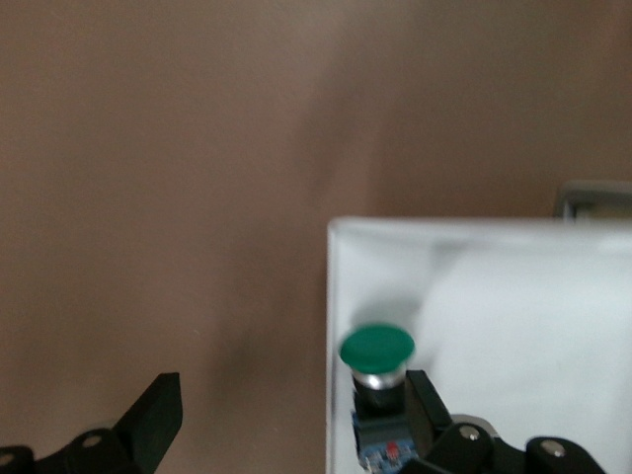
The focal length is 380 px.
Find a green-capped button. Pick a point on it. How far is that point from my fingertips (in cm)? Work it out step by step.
Where the fingertips would meet: pixel (293, 377), depth: about 16.4 cm
Green-capped button: pixel (376, 348), depth: about 21.5 cm
Forward = object depth - fingertip depth = 21.5 - 16.4 = 5.1 cm
Right of the fingertips: about 4.4 cm
Down from the fingertips: about 0.2 cm
Straight-line distance = sqrt(forward^2 + right^2 + down^2) = sqrt(5.1^2 + 4.4^2 + 0.2^2) = 6.7 cm
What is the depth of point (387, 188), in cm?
27.9
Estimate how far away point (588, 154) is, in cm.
27.2
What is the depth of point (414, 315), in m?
0.255
